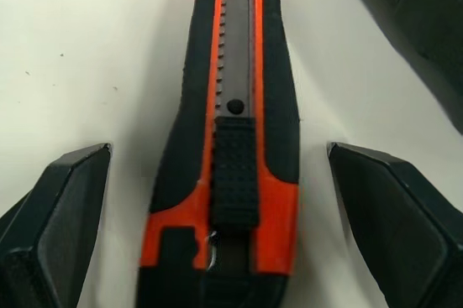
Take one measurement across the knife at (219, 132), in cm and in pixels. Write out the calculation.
True size ≈ 3.1 cm
Edge pixels: (172, 127), (298, 141)
Size in the image = √((298 - 172)² + (141 - 127)²) = 127 px
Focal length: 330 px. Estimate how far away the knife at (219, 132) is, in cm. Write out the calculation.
Distance from the camera = focal length · true size / size in the image = 330 · 3.1 / 127 = 8.1 cm
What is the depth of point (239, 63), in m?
0.09
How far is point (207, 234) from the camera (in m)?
0.07
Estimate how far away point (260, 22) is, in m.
0.09
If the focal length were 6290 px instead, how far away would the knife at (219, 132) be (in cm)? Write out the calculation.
Distance from the camera = focal length · true size / size in the image = 6290 · 3.1 / 127 = 153.5 cm
